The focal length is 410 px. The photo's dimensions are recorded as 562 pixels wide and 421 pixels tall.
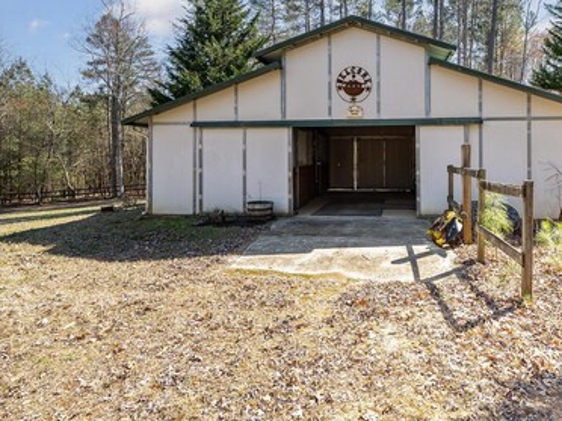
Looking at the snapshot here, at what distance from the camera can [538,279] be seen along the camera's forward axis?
482cm

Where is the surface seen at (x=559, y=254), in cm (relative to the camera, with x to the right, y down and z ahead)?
(420, 67, 559)

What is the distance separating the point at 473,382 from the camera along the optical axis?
2.98m

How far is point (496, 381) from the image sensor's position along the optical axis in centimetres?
297

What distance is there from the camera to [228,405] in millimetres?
3042

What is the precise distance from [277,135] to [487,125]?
5.32m

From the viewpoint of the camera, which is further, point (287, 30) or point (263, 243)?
point (287, 30)

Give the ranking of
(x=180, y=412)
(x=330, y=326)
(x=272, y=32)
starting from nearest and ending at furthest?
(x=180, y=412)
(x=330, y=326)
(x=272, y=32)

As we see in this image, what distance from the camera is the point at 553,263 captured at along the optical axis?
17.4ft

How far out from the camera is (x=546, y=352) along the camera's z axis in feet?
10.7

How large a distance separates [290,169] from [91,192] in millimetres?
16353

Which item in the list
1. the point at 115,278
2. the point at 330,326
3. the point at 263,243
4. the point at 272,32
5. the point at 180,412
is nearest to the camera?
the point at 180,412

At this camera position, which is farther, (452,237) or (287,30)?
(287,30)

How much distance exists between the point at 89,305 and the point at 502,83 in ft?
30.1

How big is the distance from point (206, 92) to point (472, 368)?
9.35m

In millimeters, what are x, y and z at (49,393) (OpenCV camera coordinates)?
(-1643, 1315, 3465)

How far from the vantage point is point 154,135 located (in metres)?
11.4

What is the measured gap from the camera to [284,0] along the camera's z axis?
22.7 meters

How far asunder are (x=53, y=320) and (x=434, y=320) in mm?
4002

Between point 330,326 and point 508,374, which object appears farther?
point 330,326

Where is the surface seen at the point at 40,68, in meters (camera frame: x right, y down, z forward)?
(-14.28, -8.80, 26.94)

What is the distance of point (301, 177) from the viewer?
1233 cm

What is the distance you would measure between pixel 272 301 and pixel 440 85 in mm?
7273
